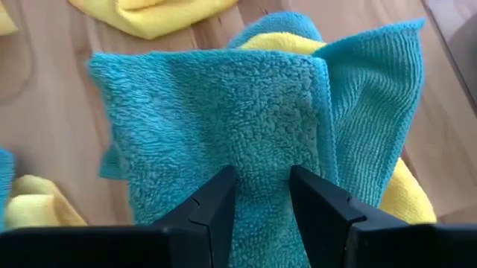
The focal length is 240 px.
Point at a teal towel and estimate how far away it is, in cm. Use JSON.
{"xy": [260, 141], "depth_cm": 10.7}
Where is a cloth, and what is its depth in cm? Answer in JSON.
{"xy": [259, 185], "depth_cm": 10.7}
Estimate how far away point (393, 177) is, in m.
0.14
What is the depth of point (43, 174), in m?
0.19
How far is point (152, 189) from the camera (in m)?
0.11
